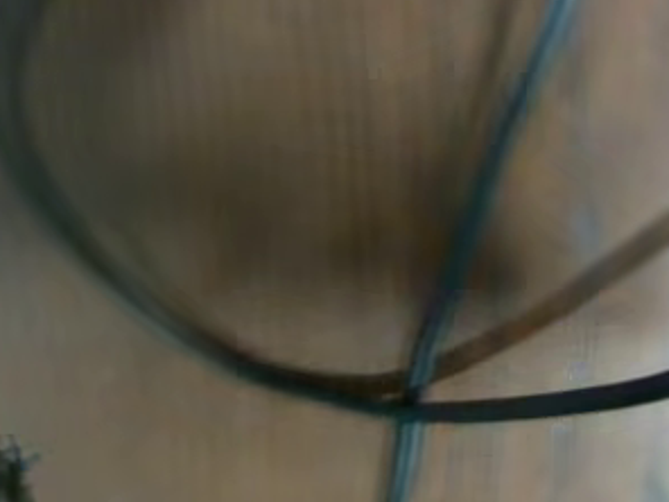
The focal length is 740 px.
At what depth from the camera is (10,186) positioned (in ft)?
0.574

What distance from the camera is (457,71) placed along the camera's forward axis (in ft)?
0.449

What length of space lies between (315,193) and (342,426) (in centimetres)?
5.2

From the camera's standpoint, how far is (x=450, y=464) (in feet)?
0.509

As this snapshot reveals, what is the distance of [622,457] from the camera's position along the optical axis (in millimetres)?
143

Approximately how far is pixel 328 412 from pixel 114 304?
0.056 metres

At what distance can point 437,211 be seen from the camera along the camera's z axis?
144mm

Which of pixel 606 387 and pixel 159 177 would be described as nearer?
pixel 606 387

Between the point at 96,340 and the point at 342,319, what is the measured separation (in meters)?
0.063

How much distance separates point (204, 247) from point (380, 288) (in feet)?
0.132

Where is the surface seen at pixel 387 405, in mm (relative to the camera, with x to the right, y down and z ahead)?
(12, 33, 157)

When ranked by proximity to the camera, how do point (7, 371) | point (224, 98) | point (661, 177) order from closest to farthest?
point (661, 177), point (224, 98), point (7, 371)

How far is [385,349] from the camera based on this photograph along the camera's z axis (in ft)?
0.505

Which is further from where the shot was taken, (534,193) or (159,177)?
(159,177)

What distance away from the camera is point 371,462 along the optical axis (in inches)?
6.34

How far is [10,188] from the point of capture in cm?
17.5

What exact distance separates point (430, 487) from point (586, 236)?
0.064m

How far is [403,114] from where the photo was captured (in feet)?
0.465

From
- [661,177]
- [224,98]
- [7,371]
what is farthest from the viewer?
[7,371]

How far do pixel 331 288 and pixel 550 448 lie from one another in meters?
0.056

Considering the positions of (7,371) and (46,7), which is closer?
(46,7)

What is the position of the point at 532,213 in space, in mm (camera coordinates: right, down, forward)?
(38, -7, 138)

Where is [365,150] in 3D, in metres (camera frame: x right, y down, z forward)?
(0.006, -0.020, 0.146)
